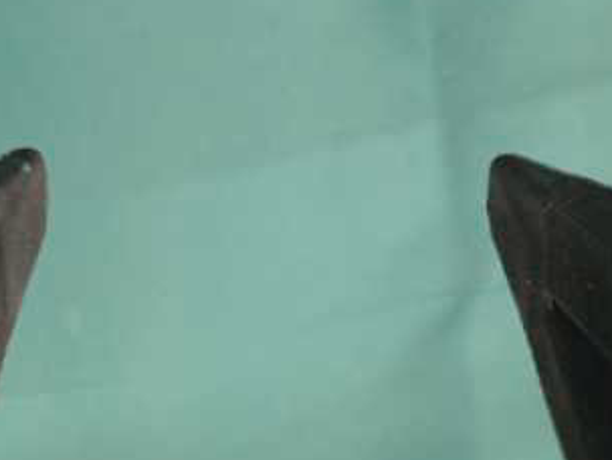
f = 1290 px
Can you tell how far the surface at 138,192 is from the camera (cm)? Maybe 45 centimeters.
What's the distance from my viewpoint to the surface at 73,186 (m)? About 0.44 meters from the camera.
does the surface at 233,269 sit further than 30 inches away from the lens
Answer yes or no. no
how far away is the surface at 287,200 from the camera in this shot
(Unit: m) 0.46 meters.
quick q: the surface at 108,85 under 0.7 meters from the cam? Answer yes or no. yes
